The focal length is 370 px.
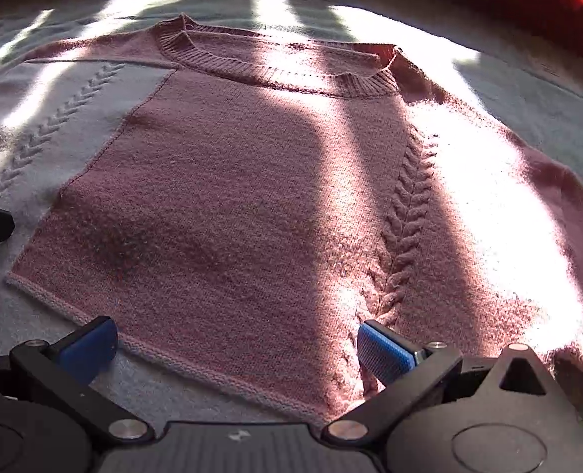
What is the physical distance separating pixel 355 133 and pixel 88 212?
0.162 metres

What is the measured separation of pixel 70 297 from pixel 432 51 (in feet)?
1.217

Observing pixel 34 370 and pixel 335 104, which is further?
pixel 335 104

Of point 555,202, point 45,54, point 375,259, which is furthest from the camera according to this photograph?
point 45,54

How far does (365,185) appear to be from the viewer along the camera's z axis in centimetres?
20.1

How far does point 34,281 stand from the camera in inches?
5.91

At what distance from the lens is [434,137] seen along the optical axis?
23.7 cm

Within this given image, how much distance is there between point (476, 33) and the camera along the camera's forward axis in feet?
1.248

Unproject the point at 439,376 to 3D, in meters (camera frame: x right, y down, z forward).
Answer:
(0.035, 0.032, 0.077)

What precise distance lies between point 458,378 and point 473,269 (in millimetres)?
110

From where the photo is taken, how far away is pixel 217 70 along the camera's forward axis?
0.254 meters

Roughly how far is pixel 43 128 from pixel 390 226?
0.767 ft

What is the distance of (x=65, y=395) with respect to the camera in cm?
5.9

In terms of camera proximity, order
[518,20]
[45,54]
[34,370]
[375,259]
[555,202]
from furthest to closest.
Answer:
[518,20], [45,54], [555,202], [375,259], [34,370]

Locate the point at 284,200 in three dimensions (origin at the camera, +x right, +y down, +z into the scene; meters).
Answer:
(-0.003, -0.018, 0.188)

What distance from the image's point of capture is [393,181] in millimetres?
204

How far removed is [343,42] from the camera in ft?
0.996

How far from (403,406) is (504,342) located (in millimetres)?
130

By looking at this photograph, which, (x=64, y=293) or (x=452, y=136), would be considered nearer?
(x=64, y=293)

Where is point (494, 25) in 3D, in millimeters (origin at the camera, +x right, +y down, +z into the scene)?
(305, -297, 414)

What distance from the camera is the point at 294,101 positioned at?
0.237 meters

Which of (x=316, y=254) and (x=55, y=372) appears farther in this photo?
(x=316, y=254)

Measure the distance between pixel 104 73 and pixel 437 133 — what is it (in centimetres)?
26.2
